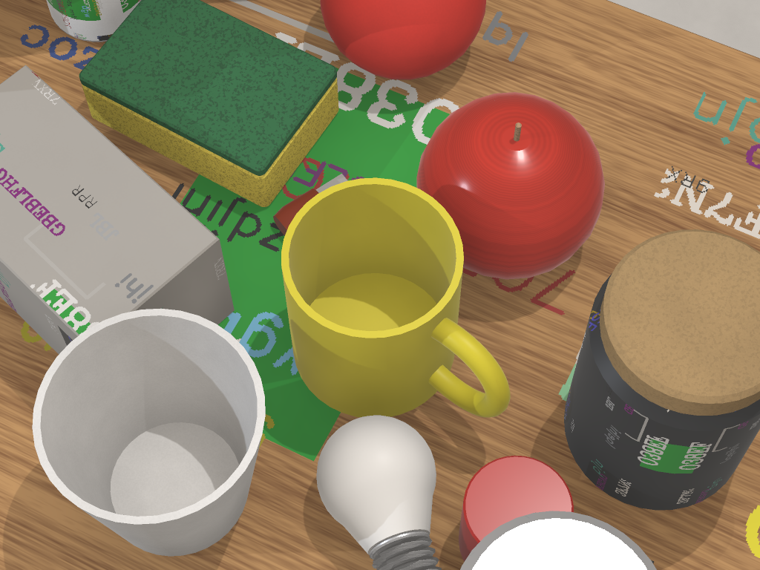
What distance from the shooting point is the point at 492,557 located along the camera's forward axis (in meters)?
0.491

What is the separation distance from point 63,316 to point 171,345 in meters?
0.044

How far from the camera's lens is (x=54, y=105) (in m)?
0.629

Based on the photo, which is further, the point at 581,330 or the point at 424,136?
the point at 424,136

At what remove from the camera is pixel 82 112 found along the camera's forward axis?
708 mm

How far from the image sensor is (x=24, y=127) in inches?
24.56

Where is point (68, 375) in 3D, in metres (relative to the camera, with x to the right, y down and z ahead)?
(-0.120, 0.035, 0.564)

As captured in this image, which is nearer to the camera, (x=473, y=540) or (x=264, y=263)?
(x=473, y=540)

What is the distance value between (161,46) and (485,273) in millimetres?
188

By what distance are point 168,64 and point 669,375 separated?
290 mm

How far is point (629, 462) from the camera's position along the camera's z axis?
57.2cm

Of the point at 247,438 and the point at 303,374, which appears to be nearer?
the point at 247,438

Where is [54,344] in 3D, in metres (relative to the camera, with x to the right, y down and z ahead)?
(-0.142, 0.026, 0.636)

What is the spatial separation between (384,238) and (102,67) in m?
0.160

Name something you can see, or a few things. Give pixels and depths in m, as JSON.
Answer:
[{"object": "cup", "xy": [153, 427], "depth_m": 0.627}, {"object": "mug", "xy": [380, 284], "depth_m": 0.659}]

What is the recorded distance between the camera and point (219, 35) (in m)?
0.686

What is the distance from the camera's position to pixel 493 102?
625 mm

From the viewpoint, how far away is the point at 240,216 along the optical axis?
2.232ft
